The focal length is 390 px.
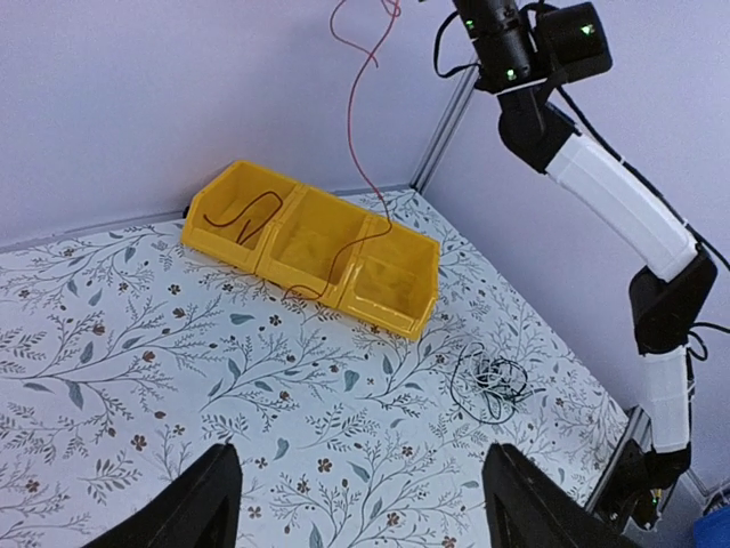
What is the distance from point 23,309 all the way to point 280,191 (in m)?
0.427

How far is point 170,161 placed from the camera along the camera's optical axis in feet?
1.744

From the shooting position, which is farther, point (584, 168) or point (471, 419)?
point (471, 419)

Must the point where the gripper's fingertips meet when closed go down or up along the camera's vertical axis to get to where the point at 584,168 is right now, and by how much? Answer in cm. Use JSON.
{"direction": "up", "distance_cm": 14.6}

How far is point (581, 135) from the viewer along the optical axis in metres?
0.308

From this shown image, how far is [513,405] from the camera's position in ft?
1.746

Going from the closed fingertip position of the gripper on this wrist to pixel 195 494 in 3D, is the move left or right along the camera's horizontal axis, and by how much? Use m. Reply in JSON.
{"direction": "left", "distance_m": 0.037}

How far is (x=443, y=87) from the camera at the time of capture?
77.0 centimetres

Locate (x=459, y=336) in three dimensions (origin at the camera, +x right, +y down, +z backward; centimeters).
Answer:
(15.6, 10.7, -60.0)

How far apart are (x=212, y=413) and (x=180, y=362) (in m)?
0.073

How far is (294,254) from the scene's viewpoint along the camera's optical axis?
0.601m

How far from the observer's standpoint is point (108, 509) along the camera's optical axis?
26.3 cm

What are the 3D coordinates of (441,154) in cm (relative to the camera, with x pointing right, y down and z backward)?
(19.5, -27.5, -90.0)

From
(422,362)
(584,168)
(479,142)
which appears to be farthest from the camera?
(479,142)

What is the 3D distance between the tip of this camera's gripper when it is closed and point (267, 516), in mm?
311

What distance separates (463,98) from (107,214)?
74.9cm

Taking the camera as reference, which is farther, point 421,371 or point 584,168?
point 421,371

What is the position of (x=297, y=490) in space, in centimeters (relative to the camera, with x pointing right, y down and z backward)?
(-6.6, 22.7, -35.2)

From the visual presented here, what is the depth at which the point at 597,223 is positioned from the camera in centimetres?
65.5

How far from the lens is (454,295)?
2.209 feet

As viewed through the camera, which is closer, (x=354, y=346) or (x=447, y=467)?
(x=447, y=467)

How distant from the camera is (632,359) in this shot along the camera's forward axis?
638 mm

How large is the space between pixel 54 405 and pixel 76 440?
0.048 m

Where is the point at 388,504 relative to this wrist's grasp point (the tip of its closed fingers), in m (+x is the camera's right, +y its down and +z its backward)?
(0.029, 0.204, -0.277)

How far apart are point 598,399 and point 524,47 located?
61.7cm

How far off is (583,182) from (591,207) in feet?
0.091

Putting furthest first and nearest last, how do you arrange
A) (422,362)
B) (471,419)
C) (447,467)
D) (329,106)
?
(329,106) > (422,362) > (471,419) > (447,467)
